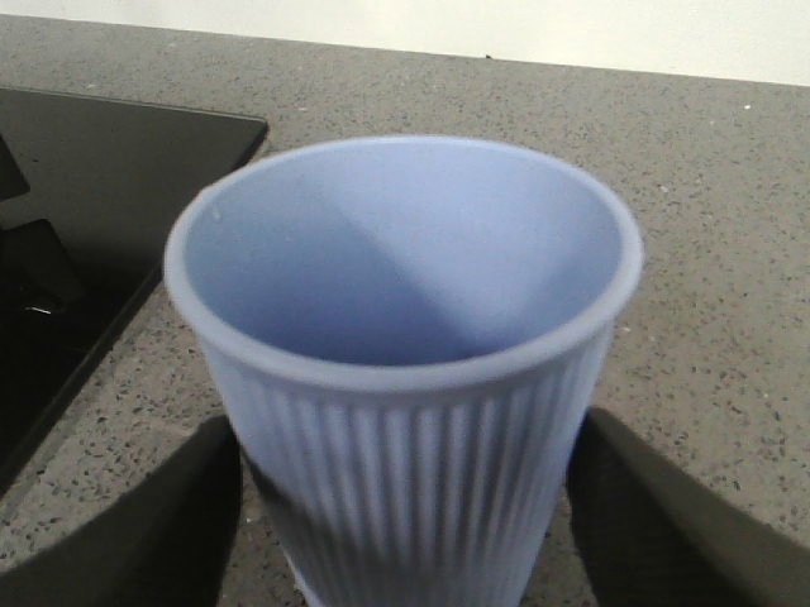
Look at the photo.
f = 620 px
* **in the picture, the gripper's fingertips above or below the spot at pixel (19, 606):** above
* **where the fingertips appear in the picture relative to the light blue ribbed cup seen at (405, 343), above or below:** below
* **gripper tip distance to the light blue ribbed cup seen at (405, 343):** 6.3cm
